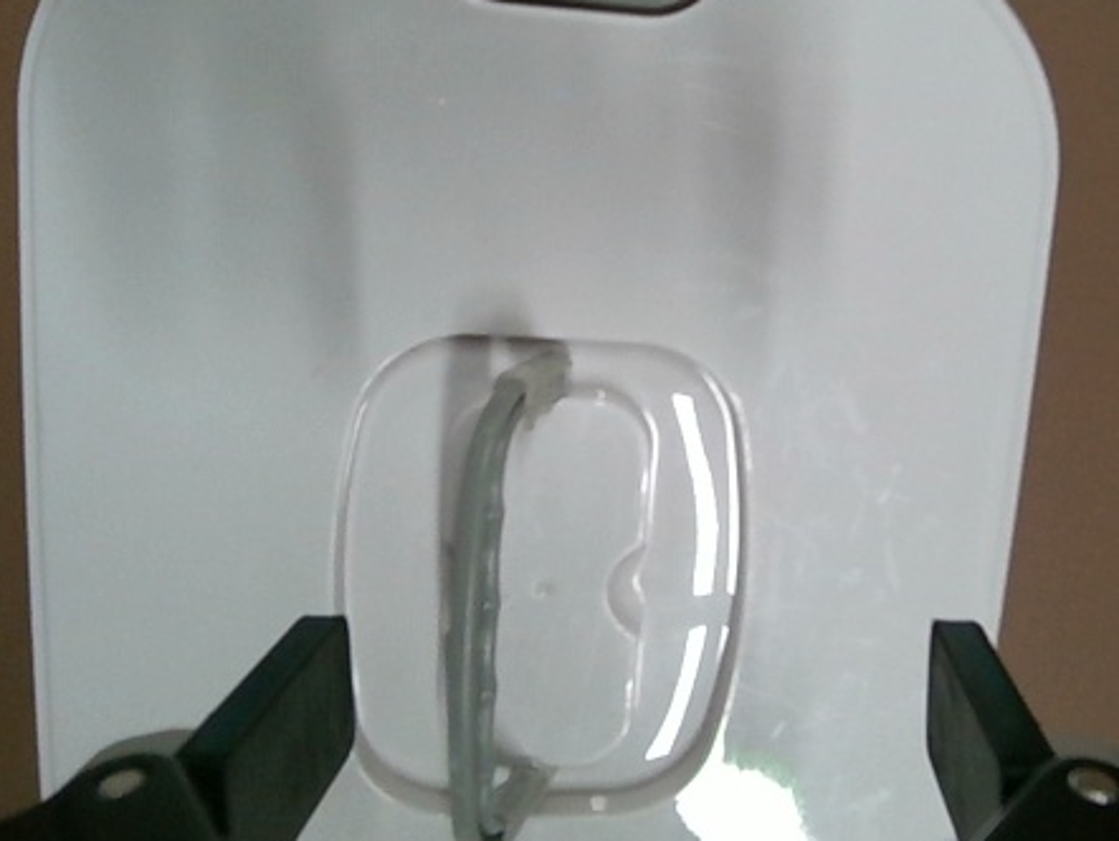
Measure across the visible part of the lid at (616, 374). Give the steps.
Real size ~ 23.3 cm
Edge pixels: (26, 374), (1031, 374)
Size in pixels = 1031 - 26 = 1005 px
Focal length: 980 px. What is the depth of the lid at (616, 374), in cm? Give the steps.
Depth = focal length * real size / size in pixels = 980 * 23.3 / 1005 = 22.7 cm
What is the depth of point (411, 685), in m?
0.239
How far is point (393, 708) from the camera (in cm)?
24.0
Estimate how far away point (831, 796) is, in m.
0.257
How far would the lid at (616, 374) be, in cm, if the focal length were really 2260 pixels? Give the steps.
Depth = focal length * real size / size in pixels = 2260 * 23.3 / 1005 = 52.4 cm
